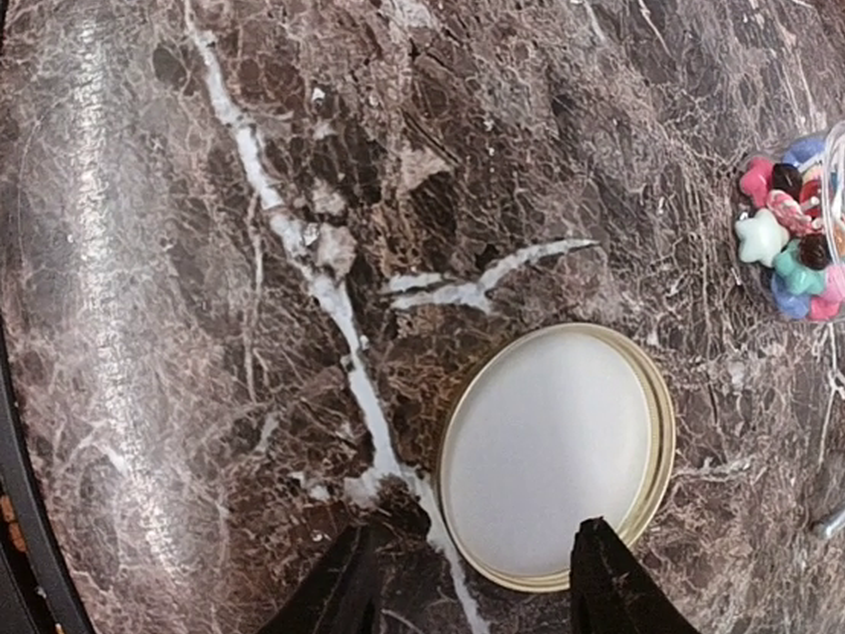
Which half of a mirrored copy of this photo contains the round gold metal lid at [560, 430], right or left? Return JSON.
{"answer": "left"}
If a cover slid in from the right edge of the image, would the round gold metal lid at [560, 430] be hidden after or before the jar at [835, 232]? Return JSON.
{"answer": "after"}
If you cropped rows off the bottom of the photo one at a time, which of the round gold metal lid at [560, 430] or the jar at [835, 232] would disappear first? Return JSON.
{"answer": "the round gold metal lid"}
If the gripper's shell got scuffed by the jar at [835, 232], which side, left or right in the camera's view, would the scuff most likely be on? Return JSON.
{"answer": "right"}
